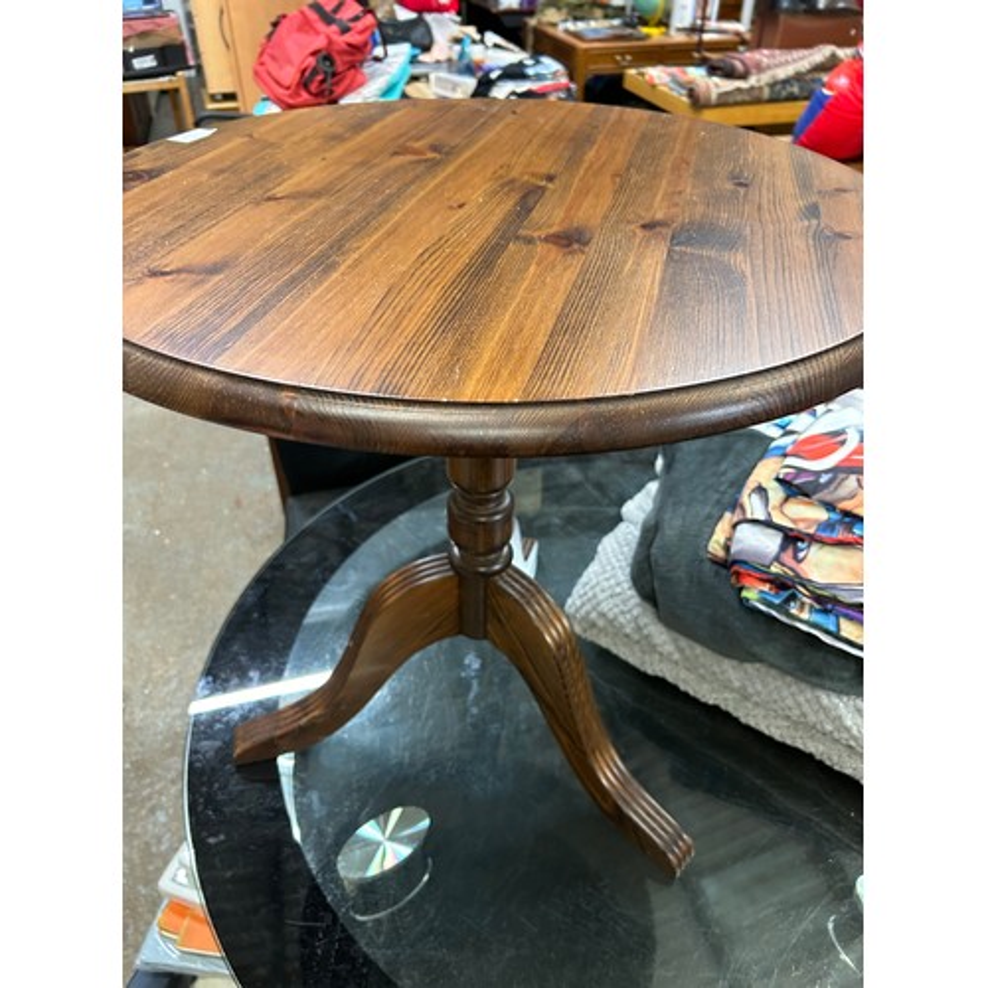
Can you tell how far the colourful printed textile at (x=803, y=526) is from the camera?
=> 86.7cm
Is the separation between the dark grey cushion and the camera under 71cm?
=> no
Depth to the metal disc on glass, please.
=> 88.0cm
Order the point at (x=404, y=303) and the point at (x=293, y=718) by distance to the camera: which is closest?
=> the point at (x=404, y=303)
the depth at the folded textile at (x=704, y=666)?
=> 95.5cm
